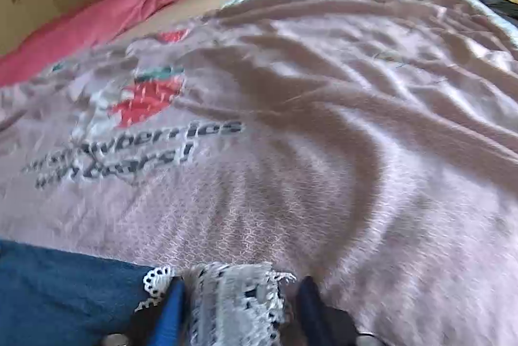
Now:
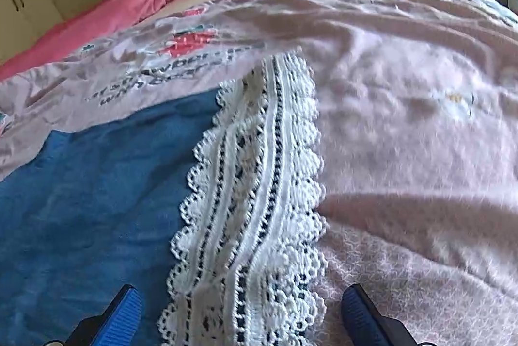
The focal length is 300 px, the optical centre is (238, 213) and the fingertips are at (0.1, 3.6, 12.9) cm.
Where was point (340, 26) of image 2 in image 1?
[359, 128]
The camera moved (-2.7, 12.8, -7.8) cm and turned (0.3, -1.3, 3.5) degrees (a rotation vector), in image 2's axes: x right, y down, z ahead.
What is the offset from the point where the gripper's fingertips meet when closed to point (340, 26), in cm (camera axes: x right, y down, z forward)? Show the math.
Match in image 1: (359, 128)
Lens distortion: too large to triangulate
Depth by eye ~ 23.5 cm
Right of the camera ~ 9.9 cm
Down from the camera ~ -17.9 cm
From the fingertips = (right, down, depth) - fingertips = (9.9, -17.9, 23.5) - (0.1, 3.6, 12.9) = (9.8, -21.5, 10.6) cm
Is that point where the fingertips would close? no
